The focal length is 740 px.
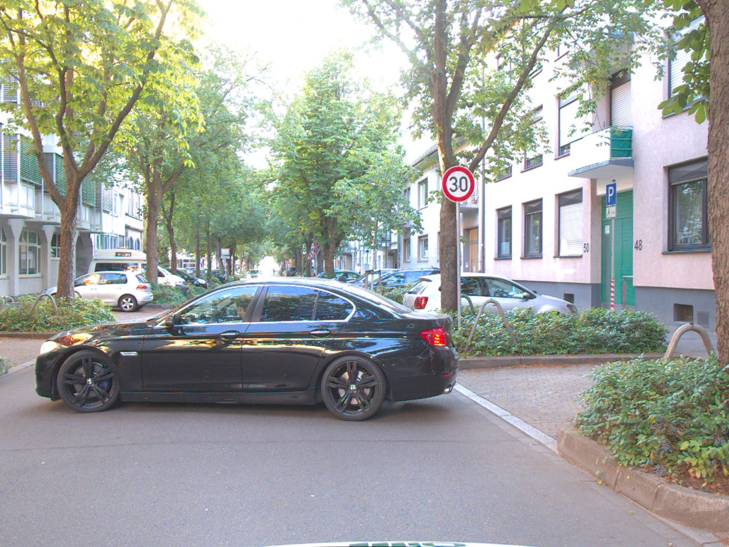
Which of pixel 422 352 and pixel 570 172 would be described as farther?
pixel 570 172

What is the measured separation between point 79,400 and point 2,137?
2122 centimetres

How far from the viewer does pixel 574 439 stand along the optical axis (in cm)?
620

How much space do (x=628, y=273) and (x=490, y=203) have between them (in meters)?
11.8

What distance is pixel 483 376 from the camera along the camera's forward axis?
35.9 ft

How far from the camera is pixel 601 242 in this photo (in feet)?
69.2

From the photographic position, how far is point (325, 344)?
7591 mm

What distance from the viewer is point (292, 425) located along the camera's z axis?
24.6ft

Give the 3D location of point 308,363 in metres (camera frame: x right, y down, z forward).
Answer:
(-0.58, 0.89, 7.65)

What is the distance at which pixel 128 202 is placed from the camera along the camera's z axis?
5535 cm

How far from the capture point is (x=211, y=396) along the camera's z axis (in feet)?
25.6

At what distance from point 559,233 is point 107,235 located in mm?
34238

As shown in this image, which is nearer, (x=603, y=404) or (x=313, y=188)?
(x=603, y=404)

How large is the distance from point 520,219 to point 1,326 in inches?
695

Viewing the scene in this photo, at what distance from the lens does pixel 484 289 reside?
50.4 ft

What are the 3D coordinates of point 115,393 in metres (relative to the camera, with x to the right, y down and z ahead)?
(-2.74, 1.26, 8.12)

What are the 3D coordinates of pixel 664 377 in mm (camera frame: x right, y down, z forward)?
(2248, 740, 5494)

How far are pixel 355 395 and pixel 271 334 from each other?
107 centimetres

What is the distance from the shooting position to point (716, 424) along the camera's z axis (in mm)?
4858

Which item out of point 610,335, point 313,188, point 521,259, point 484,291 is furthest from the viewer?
point 313,188

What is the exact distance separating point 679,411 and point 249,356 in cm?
430

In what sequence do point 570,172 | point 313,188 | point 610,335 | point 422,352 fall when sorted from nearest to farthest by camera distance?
point 422,352
point 610,335
point 570,172
point 313,188

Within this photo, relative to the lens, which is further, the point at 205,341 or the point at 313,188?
the point at 313,188
